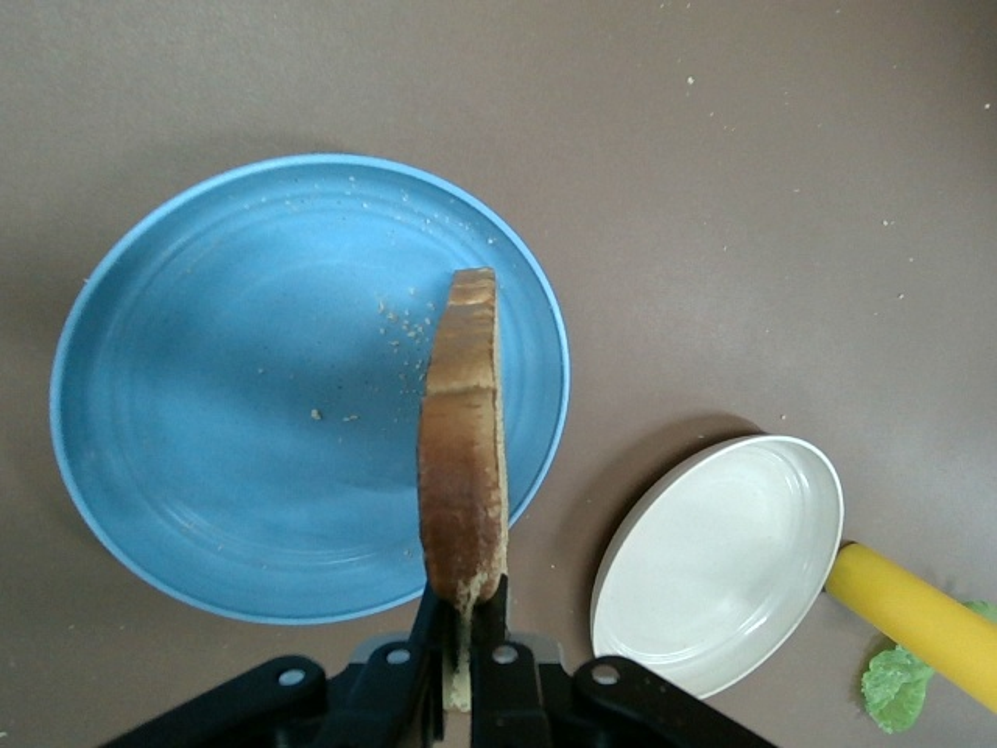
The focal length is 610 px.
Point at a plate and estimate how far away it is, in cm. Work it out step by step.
Location: (246, 342)
Opposite edges: (103, 543), (511, 229)
Size in pixels = sqrt((511 - 103)^2 + (543 - 229)^2) = 515 px
Real size ≈ 19.5 cm
Depth = focal length * real size / size in pixels = 610 * 19.5 / 515 = 23.1 cm
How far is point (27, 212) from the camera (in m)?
0.204
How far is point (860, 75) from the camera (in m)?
0.325
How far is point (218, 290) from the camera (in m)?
0.228
